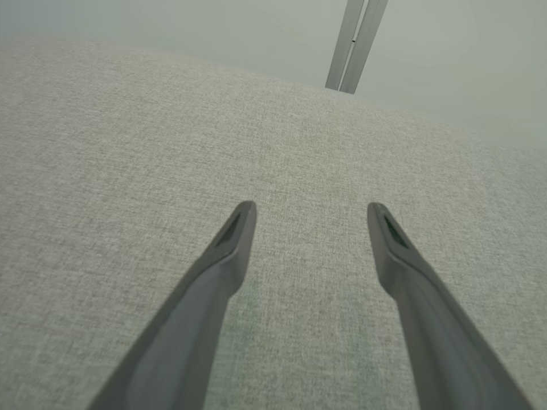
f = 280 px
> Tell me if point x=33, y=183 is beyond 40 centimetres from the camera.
No
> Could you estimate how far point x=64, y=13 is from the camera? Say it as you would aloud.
Fifty-nine centimetres
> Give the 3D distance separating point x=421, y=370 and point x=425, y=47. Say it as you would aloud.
Sixty-nine centimetres
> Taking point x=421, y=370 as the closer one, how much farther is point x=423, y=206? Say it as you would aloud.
Thirteen centimetres
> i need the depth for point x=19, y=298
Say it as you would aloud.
Twelve centimetres
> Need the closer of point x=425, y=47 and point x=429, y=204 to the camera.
Point x=429, y=204
